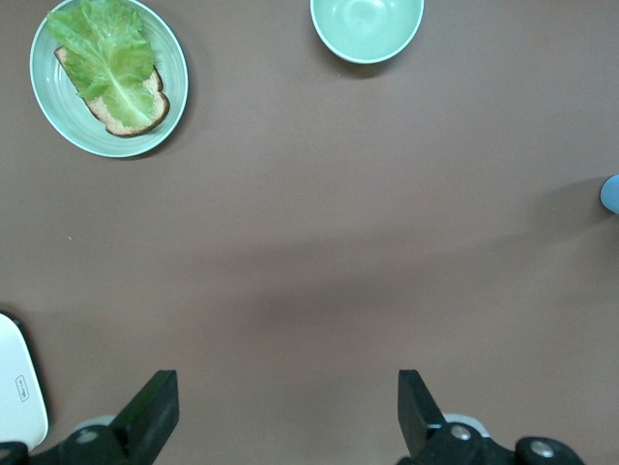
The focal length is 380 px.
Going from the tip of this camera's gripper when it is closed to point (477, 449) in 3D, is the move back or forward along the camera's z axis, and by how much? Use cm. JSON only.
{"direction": "back", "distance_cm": 6.7}

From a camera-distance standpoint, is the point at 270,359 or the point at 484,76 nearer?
the point at 484,76

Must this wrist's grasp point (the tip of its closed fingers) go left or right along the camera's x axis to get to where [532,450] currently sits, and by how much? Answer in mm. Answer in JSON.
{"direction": "right", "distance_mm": 66}

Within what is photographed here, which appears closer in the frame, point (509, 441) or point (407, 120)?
point (407, 120)

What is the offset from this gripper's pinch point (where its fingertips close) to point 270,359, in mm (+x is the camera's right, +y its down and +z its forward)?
(-56, 131, 423)

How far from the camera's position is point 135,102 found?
46.9 centimetres

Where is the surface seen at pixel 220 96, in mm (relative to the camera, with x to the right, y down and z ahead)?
(-126, -191, 509)

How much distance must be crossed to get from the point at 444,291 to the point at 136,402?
516 millimetres

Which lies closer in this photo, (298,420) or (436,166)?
(436,166)

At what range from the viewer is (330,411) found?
607mm

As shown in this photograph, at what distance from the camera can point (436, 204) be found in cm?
54.2

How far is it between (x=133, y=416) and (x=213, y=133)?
0.456 m

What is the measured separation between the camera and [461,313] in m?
0.576

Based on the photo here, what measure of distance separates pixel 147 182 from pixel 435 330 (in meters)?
0.483

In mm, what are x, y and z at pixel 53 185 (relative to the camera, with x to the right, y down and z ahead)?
(-369, -73, 529)

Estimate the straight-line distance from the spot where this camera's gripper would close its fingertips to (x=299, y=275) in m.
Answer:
0.396

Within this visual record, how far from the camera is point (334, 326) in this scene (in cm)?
57.8

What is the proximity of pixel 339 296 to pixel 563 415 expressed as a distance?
428 millimetres

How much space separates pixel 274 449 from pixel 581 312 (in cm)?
54.0

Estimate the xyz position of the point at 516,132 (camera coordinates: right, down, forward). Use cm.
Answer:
(28.8, -14.7, 52.4)

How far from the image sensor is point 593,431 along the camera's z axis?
62.1 centimetres

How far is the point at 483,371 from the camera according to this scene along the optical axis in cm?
59.7

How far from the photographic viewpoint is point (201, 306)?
22.37 inches

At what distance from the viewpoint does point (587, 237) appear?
1.822 ft

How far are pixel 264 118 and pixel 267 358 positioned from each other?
0.361m
